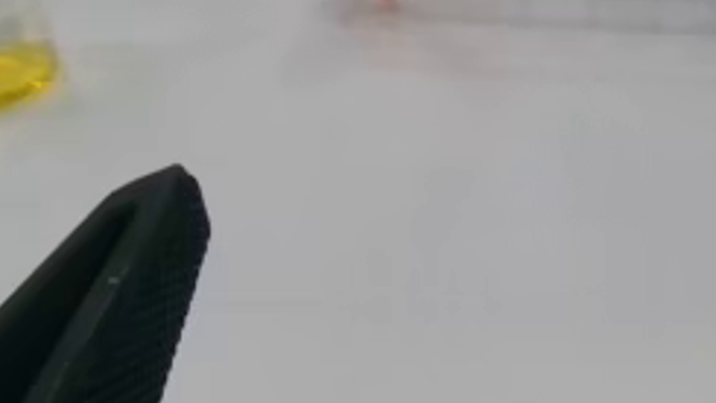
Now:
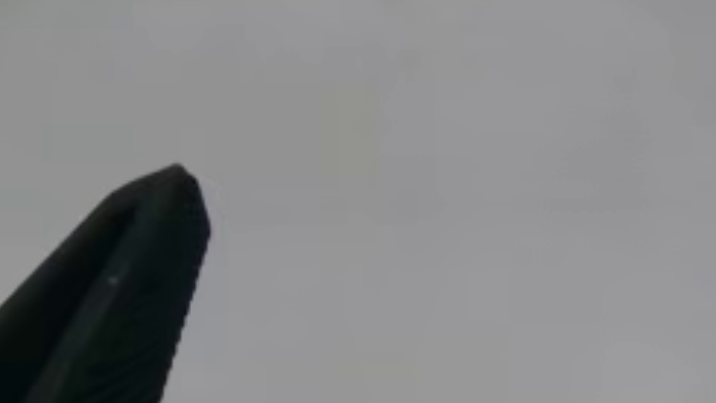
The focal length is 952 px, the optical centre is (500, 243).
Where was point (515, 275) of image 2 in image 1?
[593, 375]
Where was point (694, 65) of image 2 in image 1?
out of view
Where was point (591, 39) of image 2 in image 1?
[672, 151]
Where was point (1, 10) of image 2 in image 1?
[127, 97]
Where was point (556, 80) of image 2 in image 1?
[638, 188]
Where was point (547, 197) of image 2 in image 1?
[626, 301]
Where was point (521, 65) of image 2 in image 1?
[605, 173]
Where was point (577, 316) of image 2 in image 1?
out of view
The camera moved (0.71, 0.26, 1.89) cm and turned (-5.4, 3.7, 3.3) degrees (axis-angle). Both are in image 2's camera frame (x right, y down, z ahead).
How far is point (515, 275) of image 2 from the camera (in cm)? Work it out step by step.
In image 1: (593, 375)
Lens distortion: small
Corrected for the turn = (593, 375) rotated by (5.4, -3.7, -3.3) degrees = (535, 280)
Disparity in x = 535 - 515 = 20 px
Pixels from centre = 535 - 500 = 35 px
Depth = (focal length × move right - pixels from centre × move ahead) / disparity = (952 × 0.71 - 35 × 1.89) / 20 = (675.92 - 66.15) / 20 = 609.77 / 20 = 30.5 cm
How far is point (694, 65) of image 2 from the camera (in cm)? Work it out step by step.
In image 1: out of view, so can't triangulate
Depth by eye ≈ 40.4 cm
